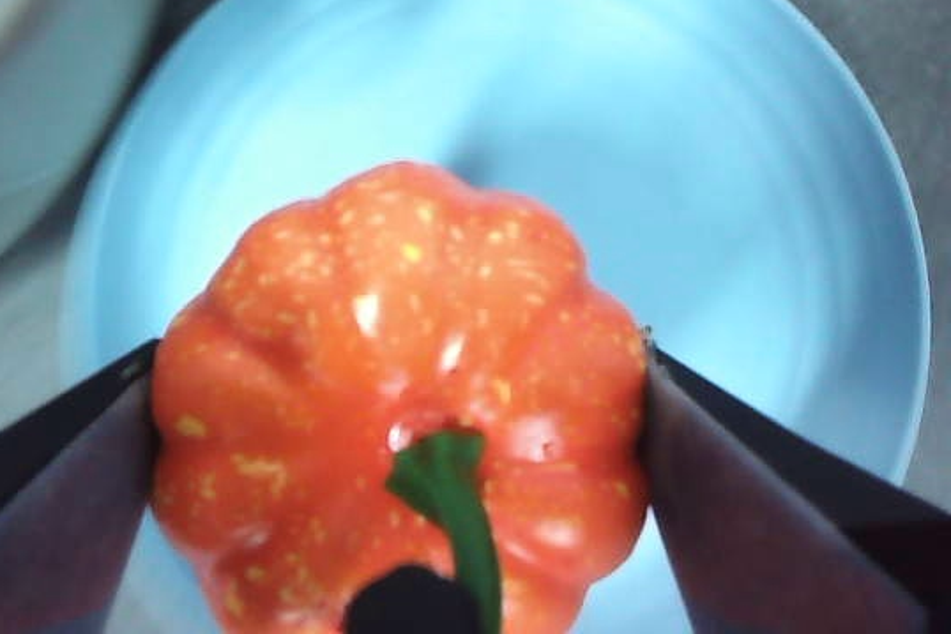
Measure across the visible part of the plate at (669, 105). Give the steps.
Physical size ≈ 19.1 cm
Edge pixels: (129, 114), (915, 210)
Size in the image = √((915 − 129)² + (210 − 114)²) = 792 px
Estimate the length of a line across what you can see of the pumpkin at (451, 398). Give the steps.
Physical size ≈ 6.8 cm
Edge pixels: (154, 398), (640, 398)
Size in the image = 640 − 154 = 486 px
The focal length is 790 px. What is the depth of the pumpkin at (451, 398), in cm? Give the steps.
Depth = focal length × physical size ÷ size in the image = 790 × 6.8 ÷ 486 = 11.1 cm
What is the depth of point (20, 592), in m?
0.086
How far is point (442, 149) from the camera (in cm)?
22.2
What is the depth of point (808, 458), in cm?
9.3
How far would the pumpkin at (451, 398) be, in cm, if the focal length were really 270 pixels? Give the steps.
Depth = focal length × physical size ÷ size in the image = 270 × 6.8 ÷ 486 = 3.8 cm
